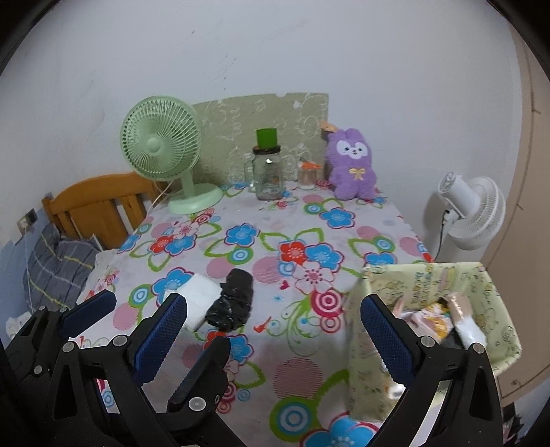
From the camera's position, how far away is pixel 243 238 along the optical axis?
433mm

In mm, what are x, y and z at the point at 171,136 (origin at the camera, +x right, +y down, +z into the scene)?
(-219, -213, 382)

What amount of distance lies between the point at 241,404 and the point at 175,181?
0.694 metres

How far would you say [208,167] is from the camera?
2.138 feet

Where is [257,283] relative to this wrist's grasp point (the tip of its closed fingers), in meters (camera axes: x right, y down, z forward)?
(-0.027, 0.040, 0.202)

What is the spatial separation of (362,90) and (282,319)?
2.093 feet

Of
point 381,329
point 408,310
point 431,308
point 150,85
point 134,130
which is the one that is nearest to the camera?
point 381,329

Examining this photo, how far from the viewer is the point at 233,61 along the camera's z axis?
0.449 metres

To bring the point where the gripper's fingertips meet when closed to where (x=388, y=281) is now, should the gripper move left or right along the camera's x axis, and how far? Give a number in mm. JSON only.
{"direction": "right", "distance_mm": 127}

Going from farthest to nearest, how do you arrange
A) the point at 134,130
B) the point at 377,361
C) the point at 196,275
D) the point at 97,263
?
the point at 97,263, the point at 134,130, the point at 196,275, the point at 377,361

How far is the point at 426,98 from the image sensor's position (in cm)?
45.3

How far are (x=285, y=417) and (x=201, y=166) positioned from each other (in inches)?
27.22

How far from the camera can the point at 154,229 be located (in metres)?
0.492

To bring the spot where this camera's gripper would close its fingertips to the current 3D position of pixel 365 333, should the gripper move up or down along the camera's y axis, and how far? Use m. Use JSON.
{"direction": "down", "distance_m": 0.050}

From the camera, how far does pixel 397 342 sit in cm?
6.8

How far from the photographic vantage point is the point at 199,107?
53.2cm

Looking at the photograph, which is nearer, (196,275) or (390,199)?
(196,275)

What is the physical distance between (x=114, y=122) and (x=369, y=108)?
0.871 metres

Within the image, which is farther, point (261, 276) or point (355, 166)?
point (355, 166)

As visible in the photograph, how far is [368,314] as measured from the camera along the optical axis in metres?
0.100

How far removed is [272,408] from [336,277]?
220 mm

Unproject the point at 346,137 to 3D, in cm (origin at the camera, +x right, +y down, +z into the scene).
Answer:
(21.1, -28.3, 53.7)

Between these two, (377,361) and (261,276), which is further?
(261,276)

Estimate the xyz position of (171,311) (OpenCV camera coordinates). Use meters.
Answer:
(-0.050, 0.037, 0.091)

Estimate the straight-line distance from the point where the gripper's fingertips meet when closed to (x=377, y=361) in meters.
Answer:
0.097

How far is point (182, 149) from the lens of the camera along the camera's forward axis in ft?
1.346

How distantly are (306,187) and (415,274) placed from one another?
453 mm
